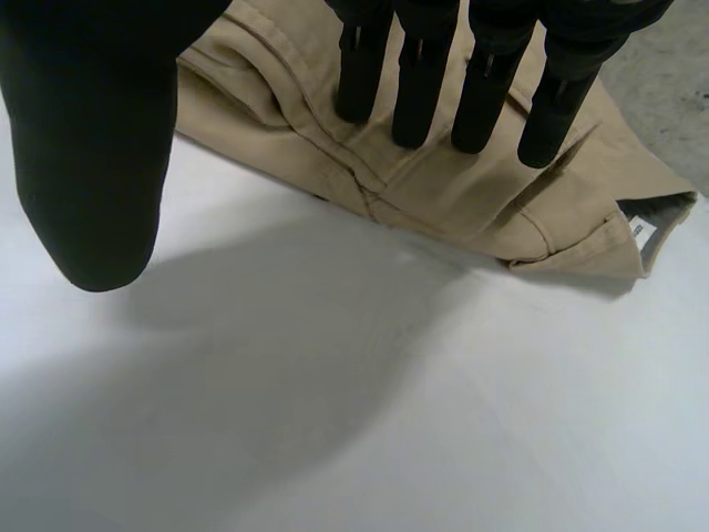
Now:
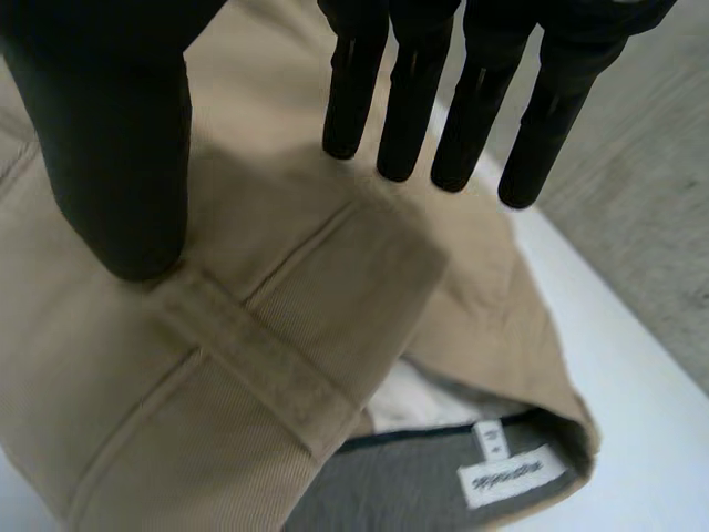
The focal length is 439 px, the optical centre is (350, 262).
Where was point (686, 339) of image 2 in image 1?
[685, 147]
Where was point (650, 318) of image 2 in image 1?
[648, 134]
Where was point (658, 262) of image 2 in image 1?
[654, 71]
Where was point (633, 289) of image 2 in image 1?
[629, 108]
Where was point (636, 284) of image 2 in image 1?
[632, 101]
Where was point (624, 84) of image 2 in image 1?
out of view
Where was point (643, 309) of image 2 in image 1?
[640, 126]
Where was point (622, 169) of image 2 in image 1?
out of view
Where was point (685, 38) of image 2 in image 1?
out of view
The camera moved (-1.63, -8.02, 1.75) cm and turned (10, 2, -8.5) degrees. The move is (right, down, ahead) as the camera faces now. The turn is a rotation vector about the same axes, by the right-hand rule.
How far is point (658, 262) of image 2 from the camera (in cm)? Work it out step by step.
Match in image 1: (654, 71)
Lens distortion: small
With the camera's turn undone = (654, 71) rotated by (-10, -2, 8.5) degrees = (636, 201)
Shift in y = 201 - 262 = -61 px
Pixels from centre = 201 - 262 = -61 px
Depth = (focal length · move down - pixels from centre · move ahead) / shift = (439 · (-8.02) - (-61) · 1.75) / (-61) = (-3520.78 - (-106.75)) / (-61) = -3414.03 / (-61) = 56.0 cm
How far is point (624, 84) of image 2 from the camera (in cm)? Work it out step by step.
Match in image 1: out of view, so can't triangulate
Depth ≈ 56.8 cm
